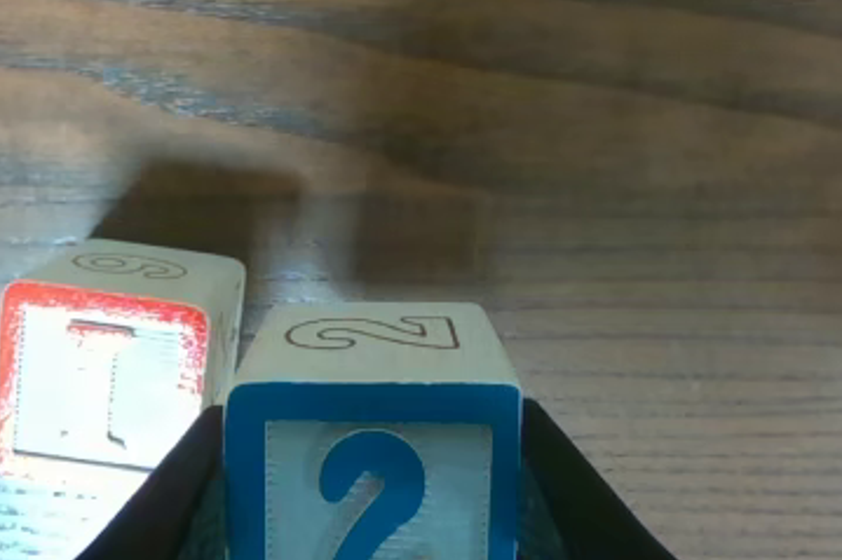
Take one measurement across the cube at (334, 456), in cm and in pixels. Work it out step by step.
Real size ~ 3.0 cm
Endpoints: (226, 456), (519, 456)
Size in the image = 519 - 226 = 293 px
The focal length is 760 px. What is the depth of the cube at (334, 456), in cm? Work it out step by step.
Depth = focal length * real size / size in the image = 760 * 3.0 / 293 = 7.8 cm
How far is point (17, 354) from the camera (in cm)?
10.7
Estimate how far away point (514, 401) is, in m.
0.077
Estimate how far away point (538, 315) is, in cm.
13.5
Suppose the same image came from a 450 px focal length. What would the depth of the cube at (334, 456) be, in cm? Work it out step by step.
Depth = focal length * real size / size in the image = 450 * 3.0 / 293 = 4.6 cm
